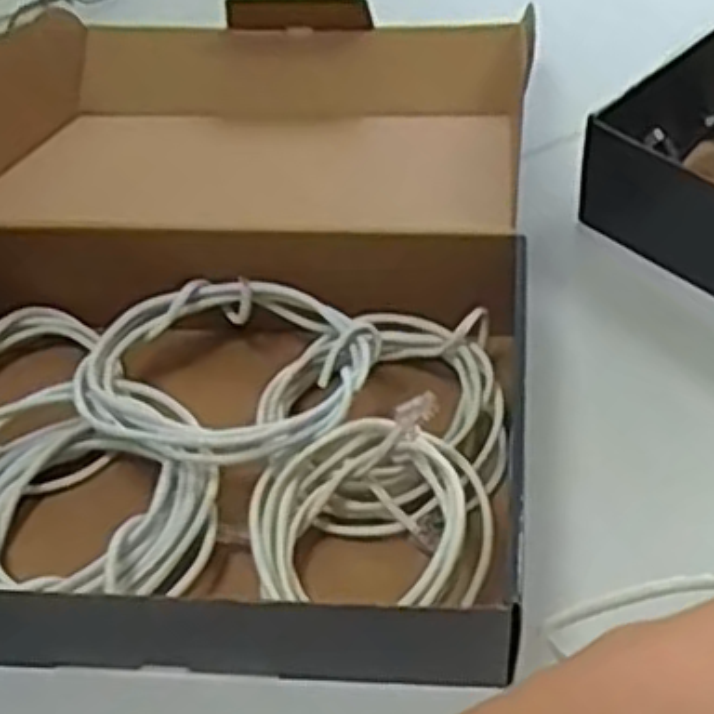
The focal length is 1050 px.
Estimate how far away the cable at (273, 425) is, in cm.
57.3
